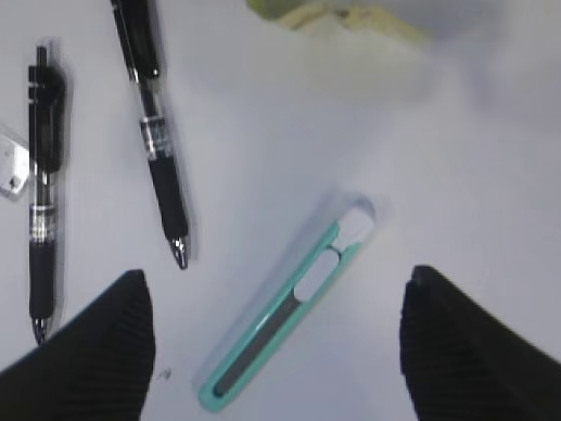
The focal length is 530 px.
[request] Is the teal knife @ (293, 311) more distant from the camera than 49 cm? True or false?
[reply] False
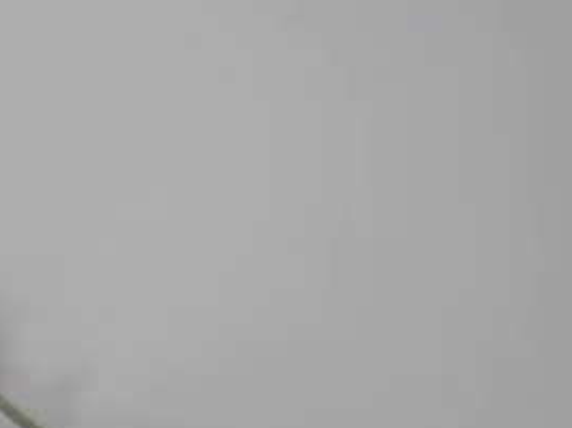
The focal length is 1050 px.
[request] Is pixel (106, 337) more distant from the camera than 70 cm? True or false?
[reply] False
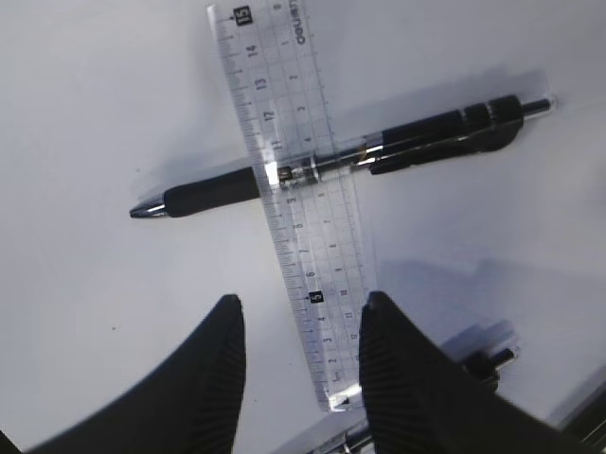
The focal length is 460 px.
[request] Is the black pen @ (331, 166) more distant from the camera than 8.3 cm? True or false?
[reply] True
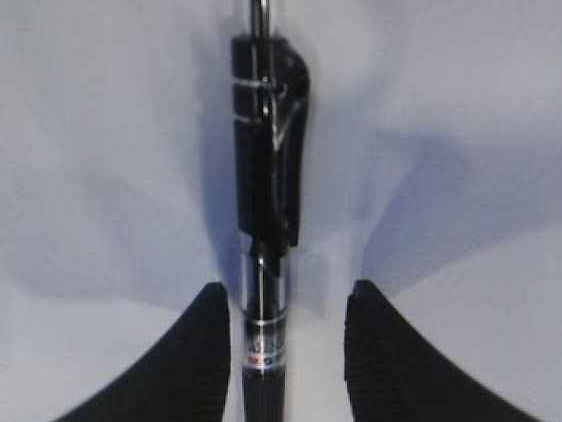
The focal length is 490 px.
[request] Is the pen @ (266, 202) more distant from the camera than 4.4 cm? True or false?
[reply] True
